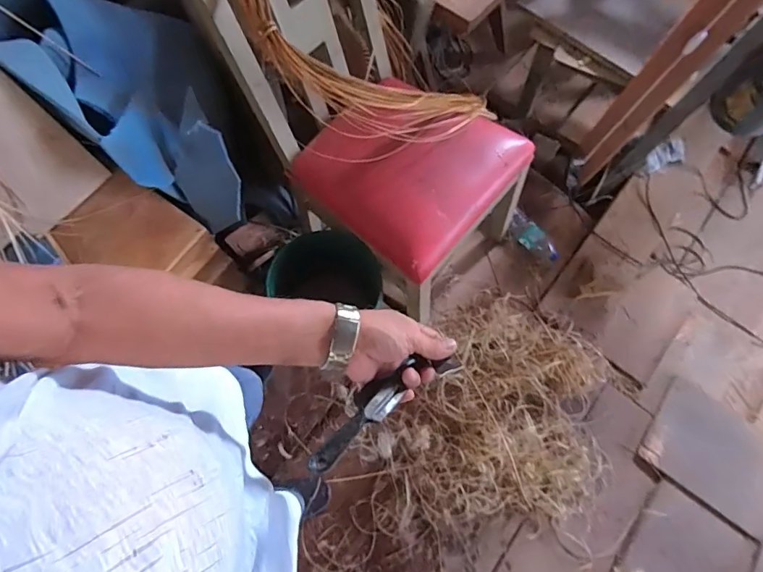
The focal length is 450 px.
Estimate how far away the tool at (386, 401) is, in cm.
47.5
